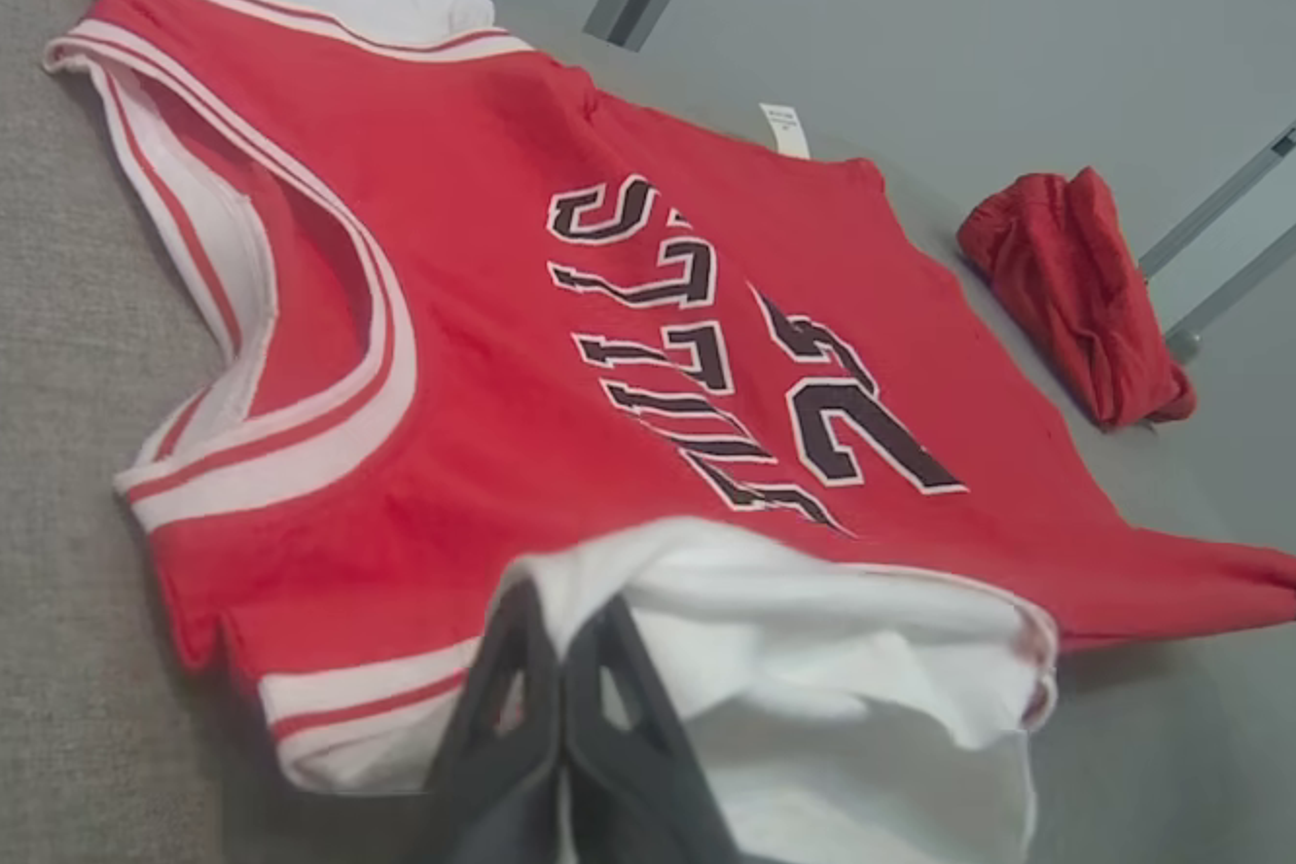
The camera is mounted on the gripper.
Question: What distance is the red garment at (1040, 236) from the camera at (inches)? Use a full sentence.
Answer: Relative to the camera, the red garment at (1040, 236) sits at a depth of 21 in.

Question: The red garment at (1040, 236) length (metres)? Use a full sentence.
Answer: Physically, the red garment at (1040, 236) is about 0.15 m in length.

